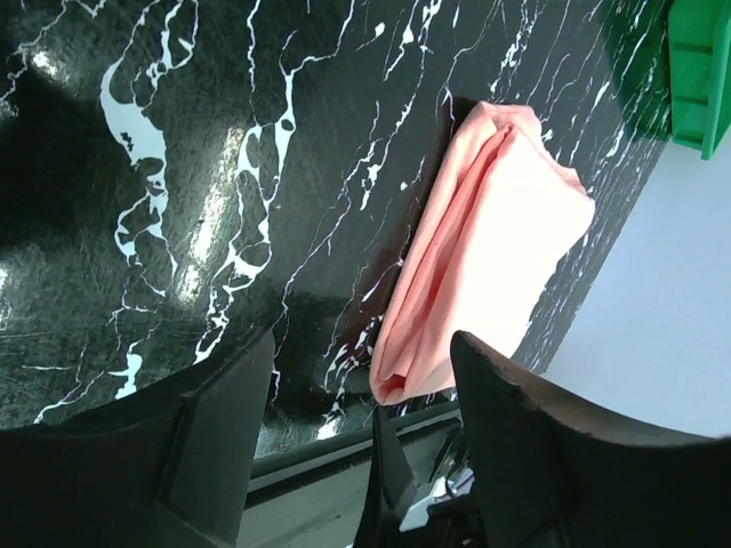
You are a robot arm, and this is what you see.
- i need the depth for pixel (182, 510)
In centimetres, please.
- ~7.8 centimetres
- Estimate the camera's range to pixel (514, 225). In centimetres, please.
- ~34.2 centimetres
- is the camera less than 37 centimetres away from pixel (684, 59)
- no
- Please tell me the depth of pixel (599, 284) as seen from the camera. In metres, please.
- ~0.808 metres
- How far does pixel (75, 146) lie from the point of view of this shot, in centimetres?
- ~14.2 centimetres
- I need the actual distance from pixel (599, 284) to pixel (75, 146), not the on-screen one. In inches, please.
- ~33.3 inches
